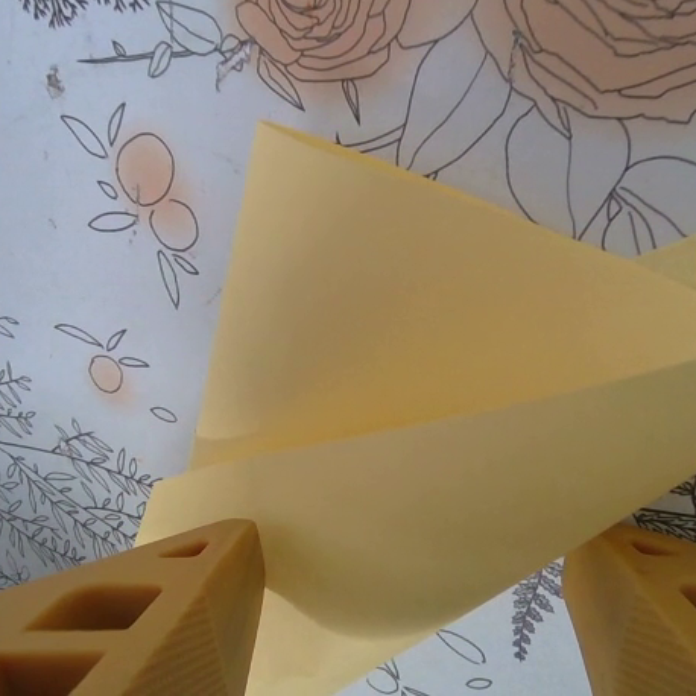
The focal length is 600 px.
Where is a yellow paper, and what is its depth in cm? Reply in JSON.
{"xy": [450, 391], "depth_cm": 8.7}
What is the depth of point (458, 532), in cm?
8.8
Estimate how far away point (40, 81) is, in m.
0.101
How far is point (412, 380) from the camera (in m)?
0.089
